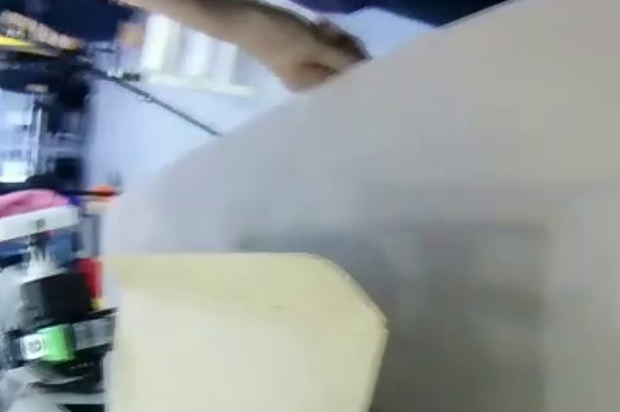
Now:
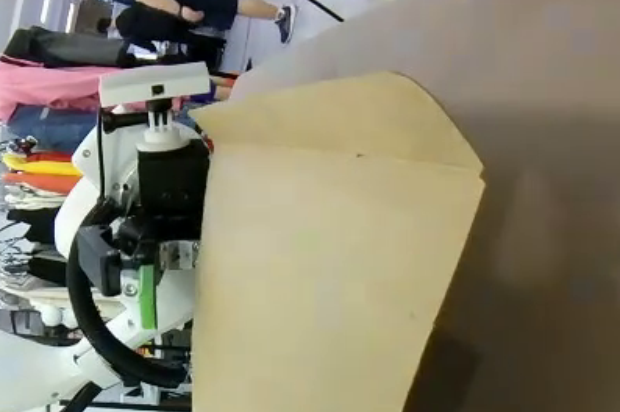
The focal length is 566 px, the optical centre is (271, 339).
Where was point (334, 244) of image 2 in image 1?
[218, 376]
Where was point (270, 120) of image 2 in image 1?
[147, 267]
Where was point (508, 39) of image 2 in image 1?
[344, 161]
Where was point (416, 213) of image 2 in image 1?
[278, 347]
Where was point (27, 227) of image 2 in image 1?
out of view
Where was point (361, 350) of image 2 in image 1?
out of view
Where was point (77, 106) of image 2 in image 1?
out of view
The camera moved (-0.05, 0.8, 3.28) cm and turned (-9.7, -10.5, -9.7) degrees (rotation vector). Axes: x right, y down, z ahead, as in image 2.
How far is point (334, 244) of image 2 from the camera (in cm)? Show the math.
In image 1: (218, 376)
Lens distortion: small
With the camera's turn undone = (218, 376) rotated by (9.7, 10.5, 9.7) degrees = (324, 279)
Shift in y = 279 − 244 = 35 px
Pixels from centre = 279 − 339 = -60 px
Depth = (focal length × move down − pixels from centre × move ahead) ÷ shift = (566 × 0.8 − (-60) × 3.28) ÷ 35 = (452.8 − (-196.8)) ÷ 35 = 649.6 ÷ 35 = 18.6 cm
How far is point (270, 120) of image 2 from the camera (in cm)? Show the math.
In image 1: (147, 267)
Lens distortion: too large to triangulate
Estimated depth ≈ 22.9 cm
